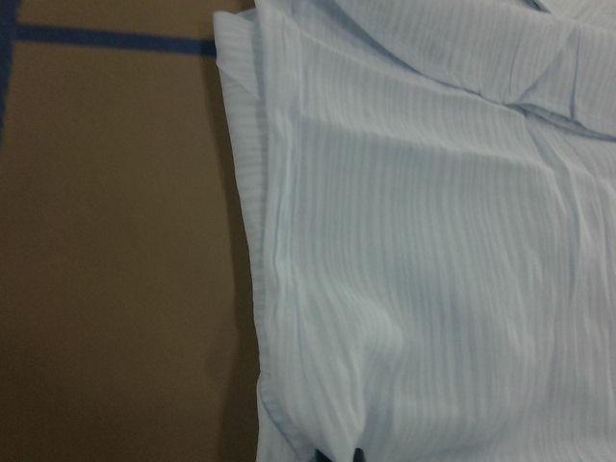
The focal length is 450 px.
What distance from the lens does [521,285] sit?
0.777 feet

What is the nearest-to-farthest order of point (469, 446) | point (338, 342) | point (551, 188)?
point (338, 342)
point (469, 446)
point (551, 188)

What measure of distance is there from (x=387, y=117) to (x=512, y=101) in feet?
0.287

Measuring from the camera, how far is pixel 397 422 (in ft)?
0.605

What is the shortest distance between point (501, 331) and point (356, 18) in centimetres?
18.7

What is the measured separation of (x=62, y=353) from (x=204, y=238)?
0.076m

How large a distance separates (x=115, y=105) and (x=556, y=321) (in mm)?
257

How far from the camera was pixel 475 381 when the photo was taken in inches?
8.16

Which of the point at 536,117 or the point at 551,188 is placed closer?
the point at 551,188

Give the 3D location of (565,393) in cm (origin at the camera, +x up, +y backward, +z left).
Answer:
(-8.1, -22.7, -13.1)

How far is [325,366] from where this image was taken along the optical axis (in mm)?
170

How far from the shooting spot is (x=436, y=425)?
19.2cm

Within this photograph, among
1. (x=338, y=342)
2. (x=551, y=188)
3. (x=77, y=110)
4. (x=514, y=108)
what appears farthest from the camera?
(x=514, y=108)

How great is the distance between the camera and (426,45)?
262 millimetres

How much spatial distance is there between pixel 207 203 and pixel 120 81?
0.084 m

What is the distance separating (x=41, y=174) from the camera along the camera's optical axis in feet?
0.696

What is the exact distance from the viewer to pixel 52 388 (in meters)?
0.180

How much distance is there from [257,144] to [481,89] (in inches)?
5.71

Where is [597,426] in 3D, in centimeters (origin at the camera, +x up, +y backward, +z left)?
(-9.9, -22.7, -14.7)

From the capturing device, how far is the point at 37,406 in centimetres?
17.7

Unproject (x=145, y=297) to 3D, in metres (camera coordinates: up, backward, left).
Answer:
(-0.029, -0.199, 0.072)

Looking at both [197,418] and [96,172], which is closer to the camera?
[197,418]

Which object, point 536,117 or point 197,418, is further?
point 536,117
